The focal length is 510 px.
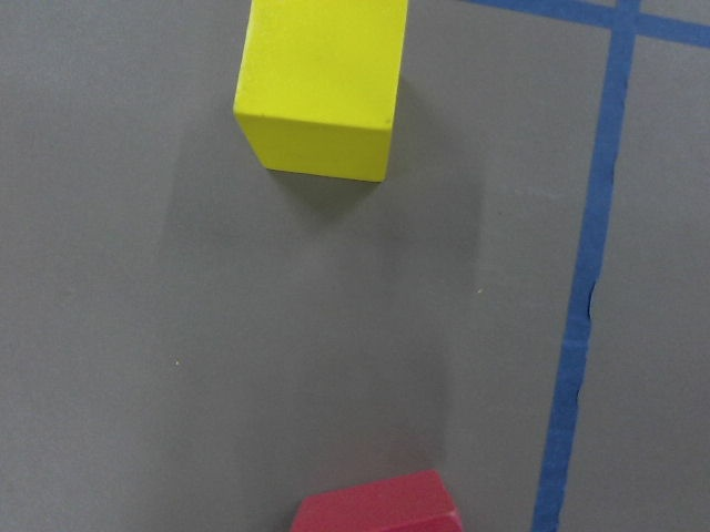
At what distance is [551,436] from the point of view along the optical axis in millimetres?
195

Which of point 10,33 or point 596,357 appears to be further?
point 10,33

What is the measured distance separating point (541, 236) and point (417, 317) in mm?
59

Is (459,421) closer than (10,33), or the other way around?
(459,421)

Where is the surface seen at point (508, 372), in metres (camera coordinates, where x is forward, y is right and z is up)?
(0.198, 0.059, -0.040)

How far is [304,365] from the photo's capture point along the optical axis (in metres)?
0.200

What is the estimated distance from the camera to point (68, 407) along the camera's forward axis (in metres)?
0.200

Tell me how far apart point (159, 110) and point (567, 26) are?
0.571ft

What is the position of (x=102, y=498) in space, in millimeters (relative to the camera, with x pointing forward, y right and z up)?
(196, -96, -88)

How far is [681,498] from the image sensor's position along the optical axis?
0.191 metres

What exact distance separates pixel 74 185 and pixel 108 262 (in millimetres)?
36

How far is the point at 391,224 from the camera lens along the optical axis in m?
0.206

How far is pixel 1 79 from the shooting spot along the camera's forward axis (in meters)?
0.218

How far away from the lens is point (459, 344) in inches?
7.86

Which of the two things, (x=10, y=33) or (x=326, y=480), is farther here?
(x=10, y=33)

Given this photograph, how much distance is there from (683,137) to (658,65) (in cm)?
3.2

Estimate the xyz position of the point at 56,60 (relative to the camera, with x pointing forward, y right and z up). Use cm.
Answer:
(21.9, -12.7, 8.9)

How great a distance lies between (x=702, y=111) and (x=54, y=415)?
11.25 inches

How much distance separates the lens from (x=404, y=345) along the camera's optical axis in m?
0.200

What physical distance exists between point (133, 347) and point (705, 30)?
0.267 metres

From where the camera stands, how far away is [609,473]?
0.632ft
